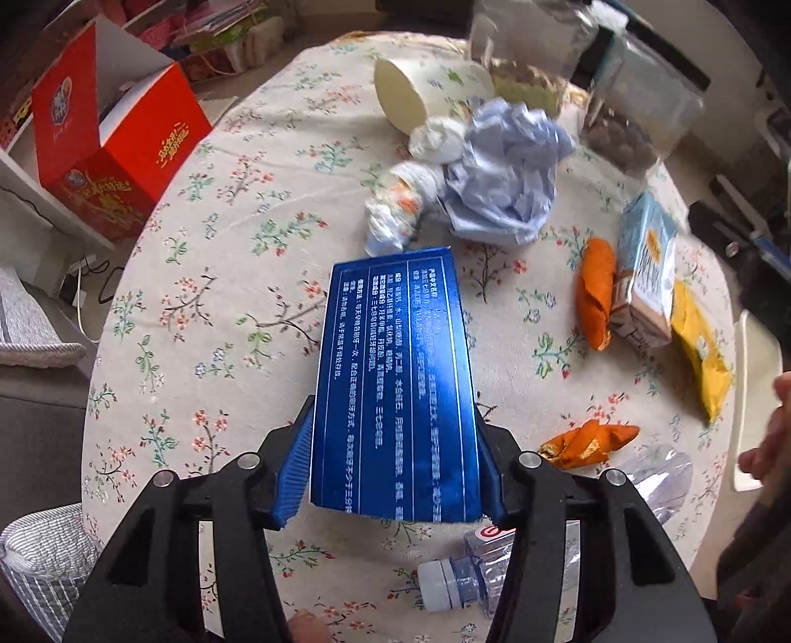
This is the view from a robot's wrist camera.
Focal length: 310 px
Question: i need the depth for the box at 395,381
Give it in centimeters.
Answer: 10.0 cm

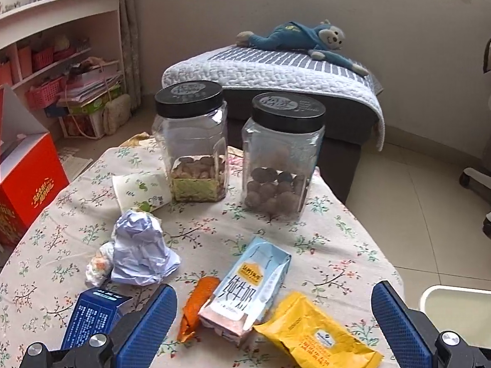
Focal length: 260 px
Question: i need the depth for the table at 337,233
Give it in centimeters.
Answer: 37.8 cm

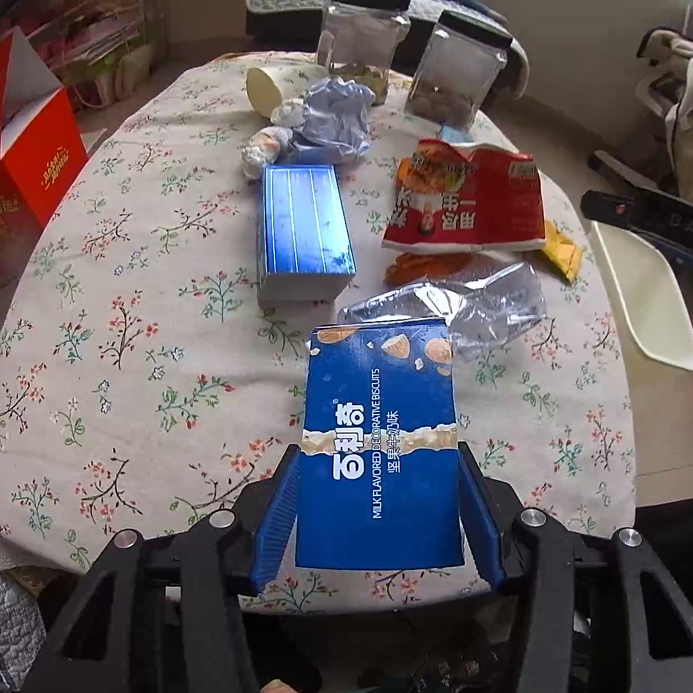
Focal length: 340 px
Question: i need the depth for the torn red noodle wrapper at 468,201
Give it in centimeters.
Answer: 25.1 cm

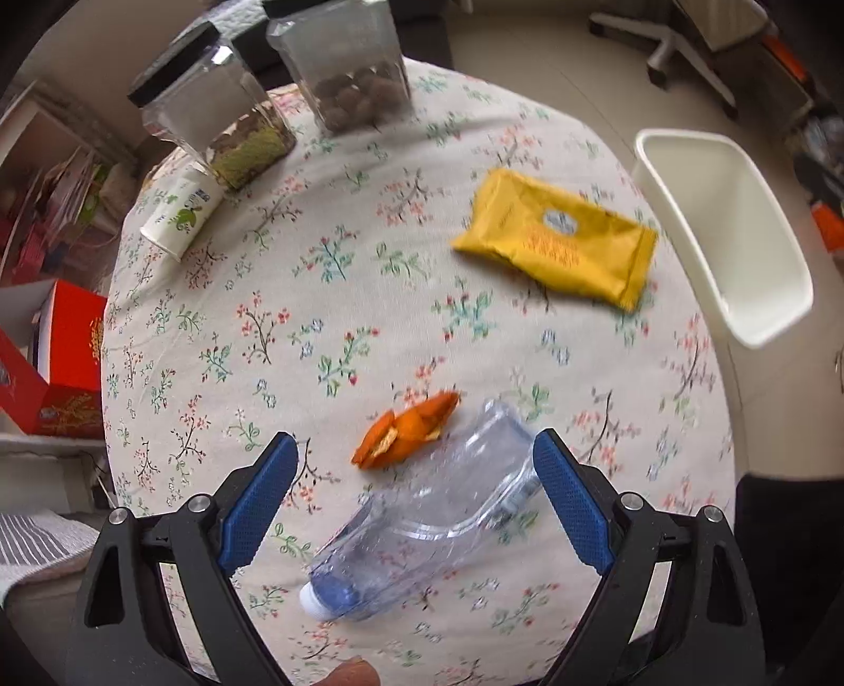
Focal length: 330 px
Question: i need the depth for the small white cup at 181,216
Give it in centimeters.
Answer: 21.7 cm

